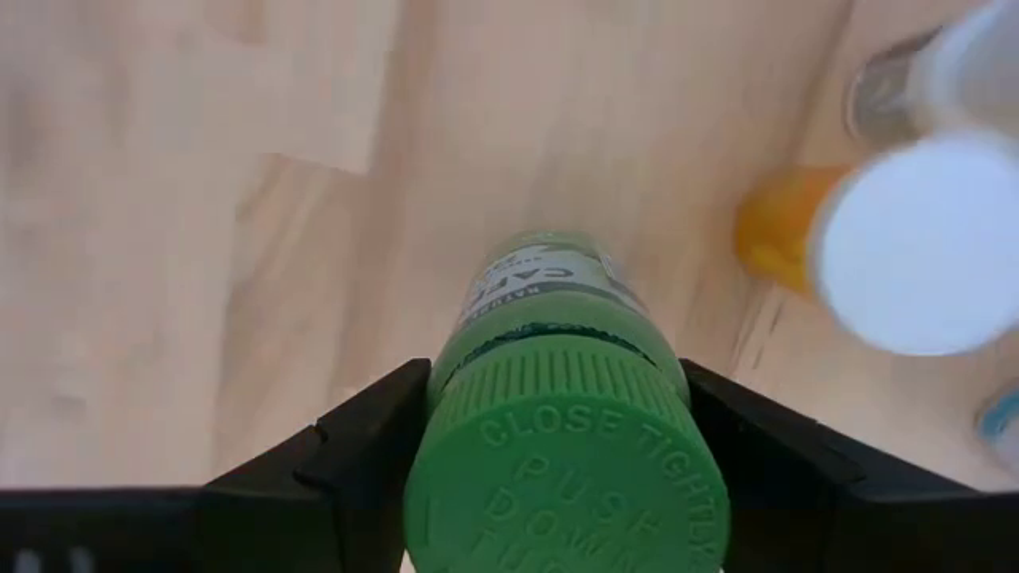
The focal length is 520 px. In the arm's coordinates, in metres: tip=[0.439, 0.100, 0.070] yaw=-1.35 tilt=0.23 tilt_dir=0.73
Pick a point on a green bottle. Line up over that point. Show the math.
Green bottle: pixel (564, 484)
Where the gripper would land: (555, 378)
Error right in the image ≈ 0.002 m
Error up in the image ≈ 0.001 m
Image right, in the arm's axes = (cos(yaw), sin(yaw)) = (cos(-1.35), sin(-1.35)) = (0.219, -0.976)
Image up, in the arm's axes = (-sin(yaw), cos(yaw)) = (0.976, 0.219)
Move = error right * image right + error up * image up = 0.002 * (0.219, -0.976) + 0.001 * (0.976, 0.219) = (0.001, -0.002) m
Target = tip + move = (0.439, 0.100) + (0.001, -0.002) = (0.440, 0.098) m
Distance to move = sqrt(0.001^2 + (-0.002)^2) = 0.002 m
Lined up before the move (within 0.02 m)? 0.002 < 0.02, so yes
